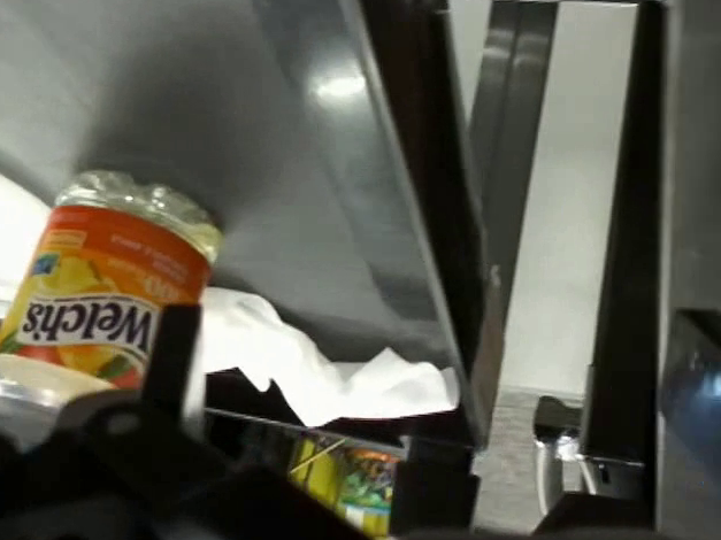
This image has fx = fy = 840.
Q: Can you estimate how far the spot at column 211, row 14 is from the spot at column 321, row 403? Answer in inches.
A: approximately 9.7 in
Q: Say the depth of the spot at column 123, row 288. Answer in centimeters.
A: approximately 28.8 cm
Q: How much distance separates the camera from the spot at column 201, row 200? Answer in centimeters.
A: approximately 30.2 cm
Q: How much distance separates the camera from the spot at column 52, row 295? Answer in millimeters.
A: approximately 285 mm
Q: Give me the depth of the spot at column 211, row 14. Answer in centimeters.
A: approximately 20.2 cm
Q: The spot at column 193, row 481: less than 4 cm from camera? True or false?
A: false
